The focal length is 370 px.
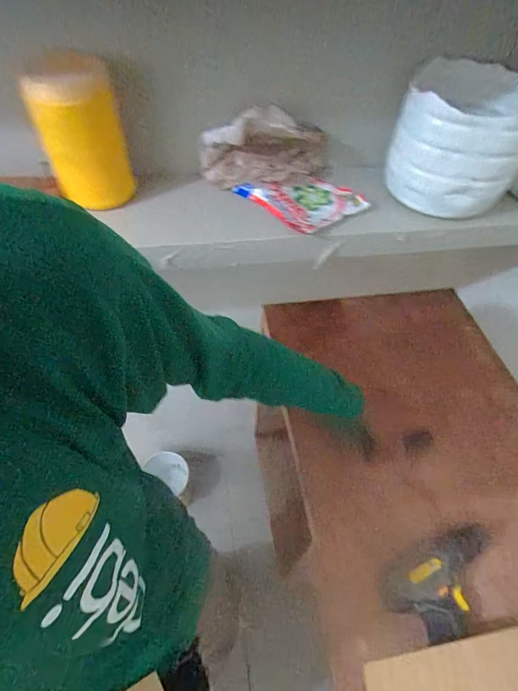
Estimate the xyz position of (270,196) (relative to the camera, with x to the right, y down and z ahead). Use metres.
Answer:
(0.016, -0.204, 0.508)

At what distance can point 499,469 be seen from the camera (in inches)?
25.32

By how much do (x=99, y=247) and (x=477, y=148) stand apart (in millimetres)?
450

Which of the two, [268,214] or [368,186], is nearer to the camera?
[268,214]

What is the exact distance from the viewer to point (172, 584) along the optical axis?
458 mm

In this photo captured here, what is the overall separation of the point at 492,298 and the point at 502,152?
46.0 cm

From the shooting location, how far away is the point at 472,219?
1.717ft

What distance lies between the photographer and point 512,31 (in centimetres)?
43.8

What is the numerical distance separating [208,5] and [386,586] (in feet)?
2.210

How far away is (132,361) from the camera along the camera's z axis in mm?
309

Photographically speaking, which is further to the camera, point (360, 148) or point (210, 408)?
point (210, 408)

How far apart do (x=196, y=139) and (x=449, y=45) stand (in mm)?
339

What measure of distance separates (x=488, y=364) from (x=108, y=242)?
77.1 cm

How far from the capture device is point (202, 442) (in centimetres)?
142.0

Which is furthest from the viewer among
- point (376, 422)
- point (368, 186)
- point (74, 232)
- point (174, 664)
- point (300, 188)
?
point (376, 422)

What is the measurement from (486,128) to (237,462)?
1234 millimetres

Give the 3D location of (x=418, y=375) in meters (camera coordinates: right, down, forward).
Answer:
(0.329, 0.062, 0.762)

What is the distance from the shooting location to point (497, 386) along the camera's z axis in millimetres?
722

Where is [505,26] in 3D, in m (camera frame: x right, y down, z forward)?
(0.285, -0.369, 0.427)

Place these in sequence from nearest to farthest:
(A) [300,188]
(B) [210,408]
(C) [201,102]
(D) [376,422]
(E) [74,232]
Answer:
(E) [74,232] < (C) [201,102] < (A) [300,188] < (D) [376,422] < (B) [210,408]

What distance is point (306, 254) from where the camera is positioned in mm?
493

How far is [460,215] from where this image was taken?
1.673ft
